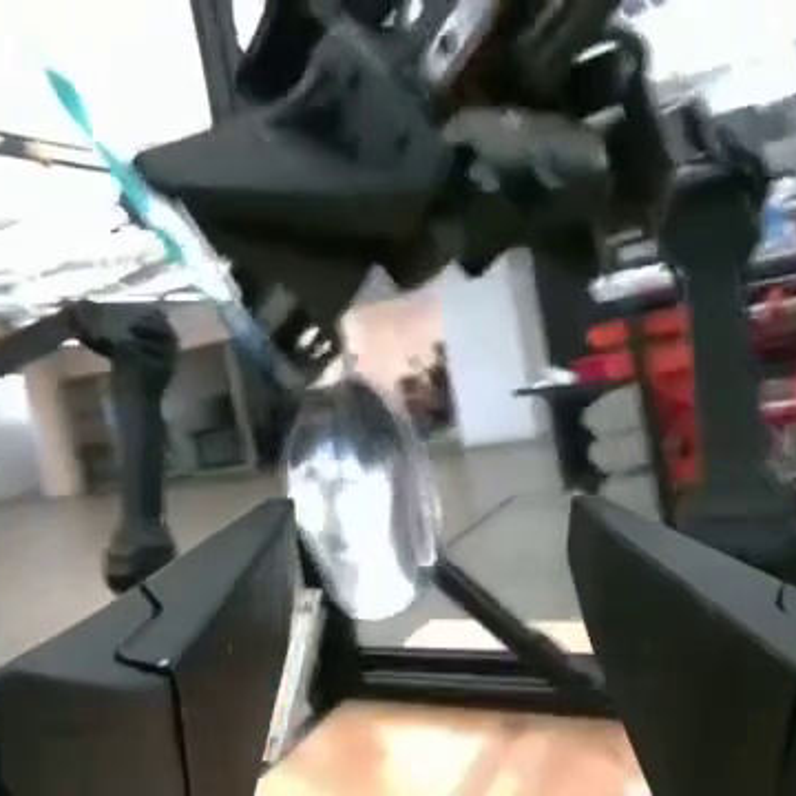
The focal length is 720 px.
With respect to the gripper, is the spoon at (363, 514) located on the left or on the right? Looks like left.
